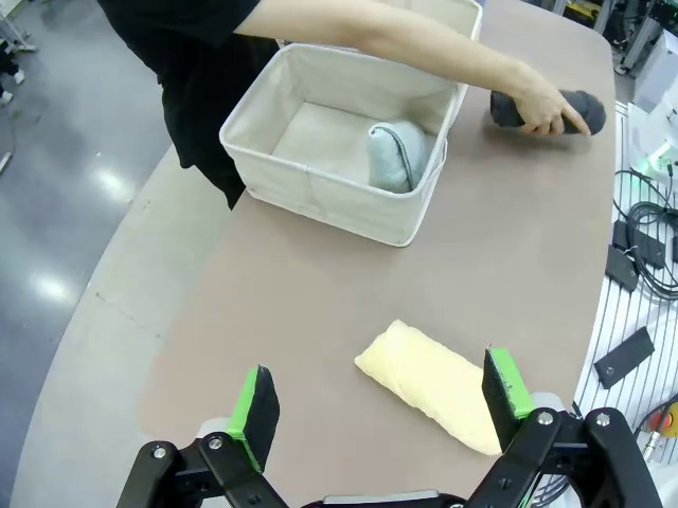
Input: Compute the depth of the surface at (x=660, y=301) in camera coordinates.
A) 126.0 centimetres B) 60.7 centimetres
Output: B) 60.7 centimetres
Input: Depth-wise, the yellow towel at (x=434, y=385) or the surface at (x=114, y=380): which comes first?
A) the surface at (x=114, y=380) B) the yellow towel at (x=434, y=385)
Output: B) the yellow towel at (x=434, y=385)
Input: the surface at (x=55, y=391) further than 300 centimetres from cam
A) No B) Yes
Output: A) No
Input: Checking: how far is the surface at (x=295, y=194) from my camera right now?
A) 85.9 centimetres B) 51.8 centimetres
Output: B) 51.8 centimetres
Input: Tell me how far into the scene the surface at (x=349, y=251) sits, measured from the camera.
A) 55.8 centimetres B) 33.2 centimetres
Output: A) 55.8 centimetres
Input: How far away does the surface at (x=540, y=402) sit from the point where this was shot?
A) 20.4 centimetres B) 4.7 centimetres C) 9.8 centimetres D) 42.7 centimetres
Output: C) 9.8 centimetres
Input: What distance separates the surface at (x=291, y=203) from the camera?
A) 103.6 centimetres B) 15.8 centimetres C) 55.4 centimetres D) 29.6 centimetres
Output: C) 55.4 centimetres
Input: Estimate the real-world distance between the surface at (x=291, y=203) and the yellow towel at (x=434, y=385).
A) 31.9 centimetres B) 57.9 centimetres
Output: A) 31.9 centimetres
